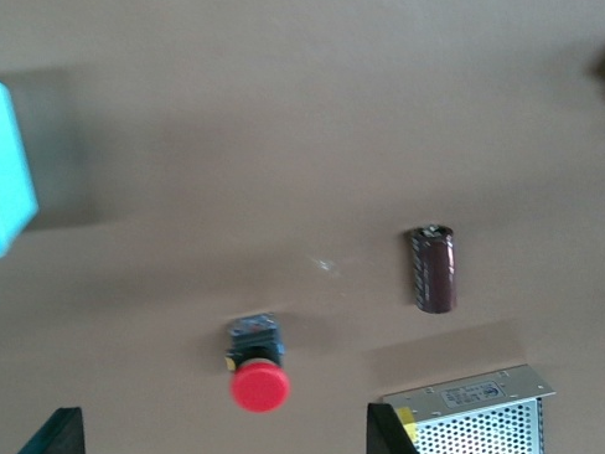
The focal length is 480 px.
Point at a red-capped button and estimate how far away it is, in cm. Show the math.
Pixel: (260, 383)
Edge pixels: (231, 387), (289, 387)
Size in the image = 289 - 231 = 58 px
True size ~ 3.9 cm
Distance from the camera = focal length * true size / size in the image = 480 * 3.9 / 58 = 32.3 cm
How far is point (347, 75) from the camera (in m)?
0.326
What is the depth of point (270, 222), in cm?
35.8
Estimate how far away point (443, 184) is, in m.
0.353
